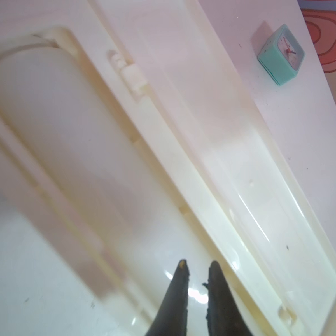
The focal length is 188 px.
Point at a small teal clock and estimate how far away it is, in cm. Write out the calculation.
Pixel: (281, 55)
Opposite edges: (264, 69), (298, 43)
Size in pixels = √((298 - 264)² + (69 - 43)²) = 43 px
Real size ≈ 6.8 cm
Distance from the camera = focal length · real size / size in pixels = 188 · 6.8 / 43 = 29.7 cm
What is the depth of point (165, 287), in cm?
15.6
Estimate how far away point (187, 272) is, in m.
0.088
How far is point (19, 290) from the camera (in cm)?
13.6
